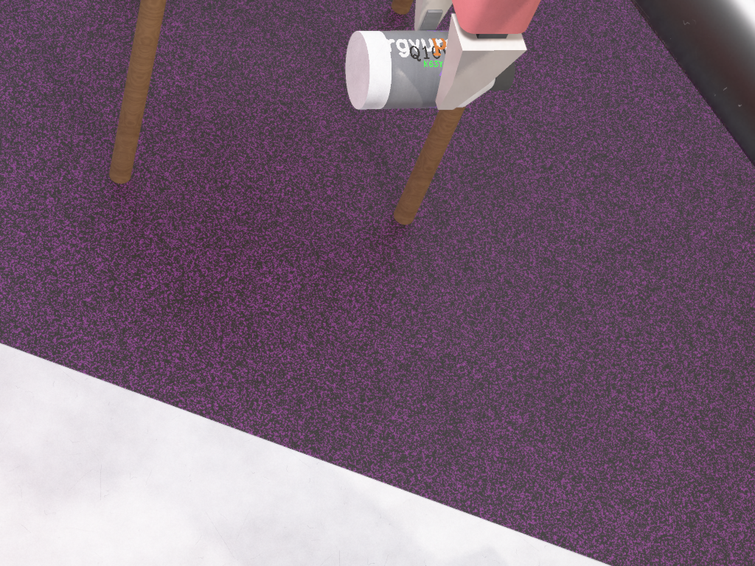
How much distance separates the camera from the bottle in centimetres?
104.0 cm.
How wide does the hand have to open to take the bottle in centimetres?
6.7 cm.
